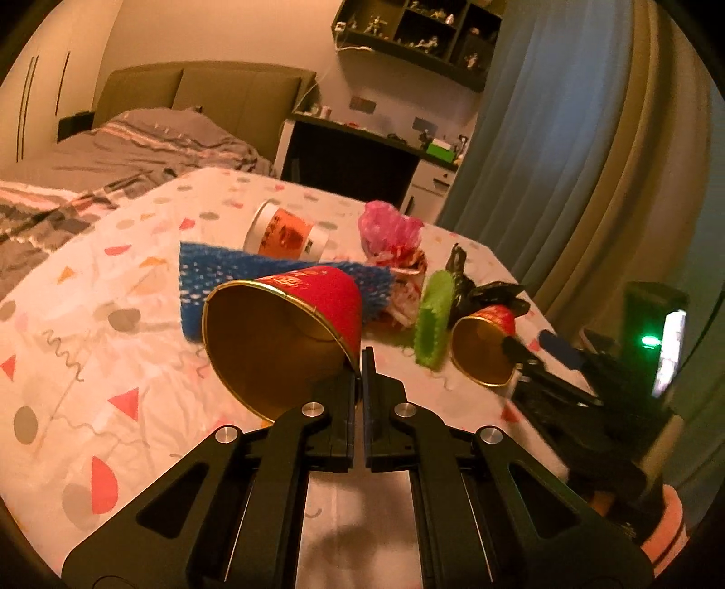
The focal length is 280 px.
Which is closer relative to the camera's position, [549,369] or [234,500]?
[234,500]

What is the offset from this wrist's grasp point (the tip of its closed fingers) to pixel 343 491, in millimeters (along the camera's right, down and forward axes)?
(-10, 90, 7)

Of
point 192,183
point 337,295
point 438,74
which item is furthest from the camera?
point 438,74

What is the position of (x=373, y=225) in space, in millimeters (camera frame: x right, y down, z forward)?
(18, -86, 365)

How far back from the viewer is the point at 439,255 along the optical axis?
0.52 metres

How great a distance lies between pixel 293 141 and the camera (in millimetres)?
1293

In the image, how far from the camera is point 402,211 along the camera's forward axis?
1.47 metres

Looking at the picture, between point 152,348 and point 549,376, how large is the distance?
0.29 meters

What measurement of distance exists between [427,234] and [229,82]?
1670 mm

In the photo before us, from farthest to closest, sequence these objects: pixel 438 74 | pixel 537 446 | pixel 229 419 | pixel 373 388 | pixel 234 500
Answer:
pixel 438 74
pixel 537 446
pixel 229 419
pixel 373 388
pixel 234 500

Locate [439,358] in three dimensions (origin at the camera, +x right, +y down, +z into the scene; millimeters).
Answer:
(82, 71, 272)

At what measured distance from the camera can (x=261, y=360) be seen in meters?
0.15

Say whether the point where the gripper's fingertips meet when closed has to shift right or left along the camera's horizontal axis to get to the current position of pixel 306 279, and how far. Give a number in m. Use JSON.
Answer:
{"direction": "left", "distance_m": 0.024}

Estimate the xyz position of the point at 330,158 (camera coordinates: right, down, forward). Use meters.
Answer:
(-0.179, -0.789, 1.531)

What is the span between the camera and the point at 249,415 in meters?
0.16

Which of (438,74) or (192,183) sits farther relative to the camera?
(438,74)

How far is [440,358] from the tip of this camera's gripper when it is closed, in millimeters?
169

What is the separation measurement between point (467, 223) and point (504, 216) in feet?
0.89

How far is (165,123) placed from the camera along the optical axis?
1.09 meters

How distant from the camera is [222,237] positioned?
327 mm

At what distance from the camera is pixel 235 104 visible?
1.29m

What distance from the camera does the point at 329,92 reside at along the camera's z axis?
153.1 centimetres

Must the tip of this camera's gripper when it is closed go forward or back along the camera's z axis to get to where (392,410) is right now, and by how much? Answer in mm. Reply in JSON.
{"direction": "back", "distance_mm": 49}

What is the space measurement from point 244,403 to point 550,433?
17.4cm

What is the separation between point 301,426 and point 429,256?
458 mm

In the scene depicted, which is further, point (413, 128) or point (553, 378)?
point (413, 128)

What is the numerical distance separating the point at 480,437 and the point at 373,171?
1586 millimetres
